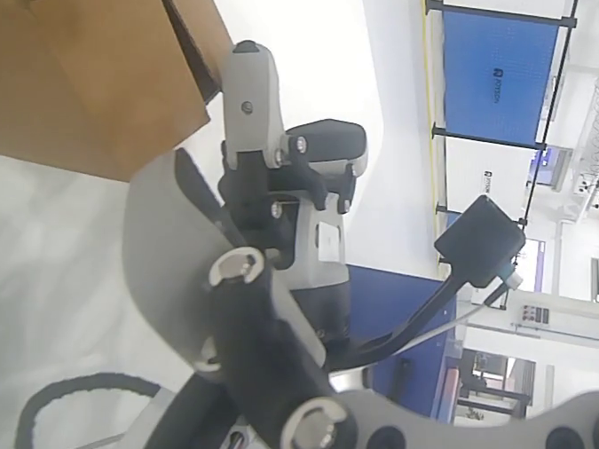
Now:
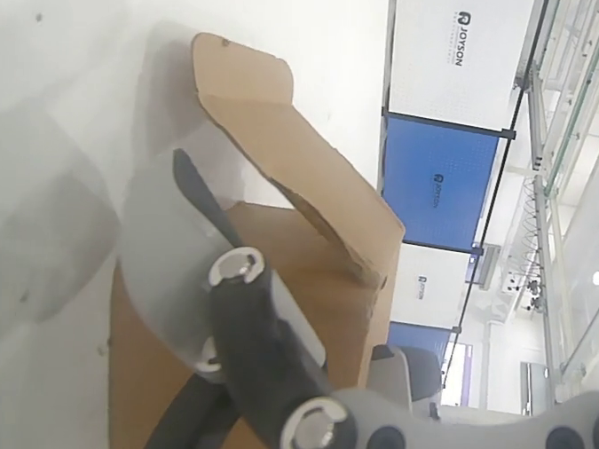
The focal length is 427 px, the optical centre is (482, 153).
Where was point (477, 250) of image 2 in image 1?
[540, 146]
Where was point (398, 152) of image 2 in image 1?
[455, 47]
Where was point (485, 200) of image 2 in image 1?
[546, 95]
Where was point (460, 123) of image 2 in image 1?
[516, 13]
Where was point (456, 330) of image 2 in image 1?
[522, 222]
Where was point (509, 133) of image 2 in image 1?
[570, 21]
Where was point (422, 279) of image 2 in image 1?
[488, 173]
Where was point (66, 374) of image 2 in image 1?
out of view
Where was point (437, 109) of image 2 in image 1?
[495, 0]
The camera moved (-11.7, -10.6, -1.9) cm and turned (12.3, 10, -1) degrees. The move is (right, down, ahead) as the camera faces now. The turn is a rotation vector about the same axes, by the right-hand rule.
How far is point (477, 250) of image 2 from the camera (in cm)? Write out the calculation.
In image 1: (540, 146)
Lens distortion: small
With the camera's turn undone = (540, 146) rotated by (-12.3, -10, 1) degrees = (465, 239)
Disparity in x = 465 - 477 = -12 px
Pixels from centre = 465 - 482 = -17 px
Depth = (focal length · move right - pixels from centre · move ahead) / disparity = (427 · (-11.7) - (-17) · (-1.9)) / (-12) = (-4995.9 - 32.3) / (-12) = -5028.2 / (-12) = 419.0 cm
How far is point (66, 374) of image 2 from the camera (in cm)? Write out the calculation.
In image 1: out of view, so can't triangulate
Depth by eye ≈ 11.2 cm
